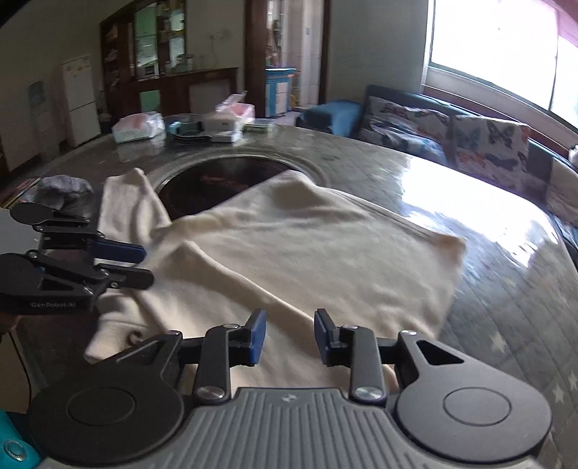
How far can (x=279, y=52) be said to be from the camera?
3375 millimetres

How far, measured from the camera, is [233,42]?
2024 mm

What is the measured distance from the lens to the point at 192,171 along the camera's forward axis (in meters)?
0.43

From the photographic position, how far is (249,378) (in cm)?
16.4

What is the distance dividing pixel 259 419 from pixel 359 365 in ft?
0.12

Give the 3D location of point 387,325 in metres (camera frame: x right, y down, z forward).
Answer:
(0.078, 0.060, 0.197)

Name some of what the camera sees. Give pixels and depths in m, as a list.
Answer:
- grey cloth [65, 191]: 0.323 m

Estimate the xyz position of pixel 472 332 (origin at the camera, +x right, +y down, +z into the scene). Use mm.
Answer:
(166, 75, 192)

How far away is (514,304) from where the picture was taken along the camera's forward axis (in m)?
0.21

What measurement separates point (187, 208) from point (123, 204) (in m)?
0.11

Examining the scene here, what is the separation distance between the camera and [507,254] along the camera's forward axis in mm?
279

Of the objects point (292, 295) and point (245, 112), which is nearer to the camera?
point (292, 295)

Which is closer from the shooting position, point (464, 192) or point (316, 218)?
point (316, 218)

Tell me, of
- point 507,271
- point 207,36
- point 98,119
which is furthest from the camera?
point 98,119

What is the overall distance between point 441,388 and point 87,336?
9.84 inches

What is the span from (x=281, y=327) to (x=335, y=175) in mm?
295

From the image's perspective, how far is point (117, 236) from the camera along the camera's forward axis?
0.28 m

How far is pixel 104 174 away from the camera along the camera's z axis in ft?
1.42
